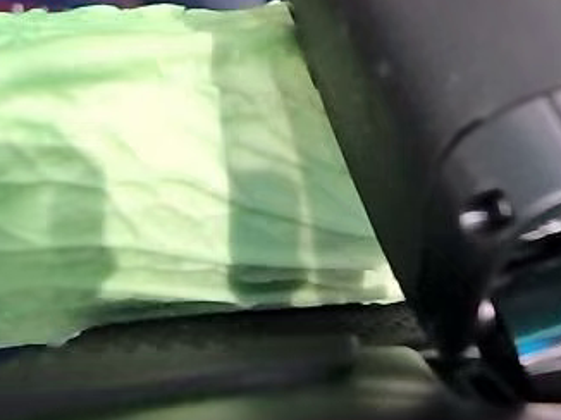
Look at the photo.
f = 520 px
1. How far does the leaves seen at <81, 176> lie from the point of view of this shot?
The image puts the leaves seen at <81, 176> at a depth of 8.5cm.
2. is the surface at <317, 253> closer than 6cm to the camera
No.
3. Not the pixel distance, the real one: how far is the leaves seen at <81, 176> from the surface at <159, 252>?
The distance separating the leaves seen at <81, 176> and the surface at <159, 252> is roughly 1.7cm.
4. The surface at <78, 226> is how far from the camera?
The camera sees the surface at <78, 226> at a depth of 8.7cm.
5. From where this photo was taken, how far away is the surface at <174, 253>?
The z-distance from the camera to the surface at <174, 253> is 9.0cm.
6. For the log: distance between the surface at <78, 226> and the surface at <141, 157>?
The distance separating the surface at <78, 226> and the surface at <141, 157> is roughly 1.5cm.
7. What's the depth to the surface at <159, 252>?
In camera coordinates, the surface at <159, 252> has a depth of 8.9cm.
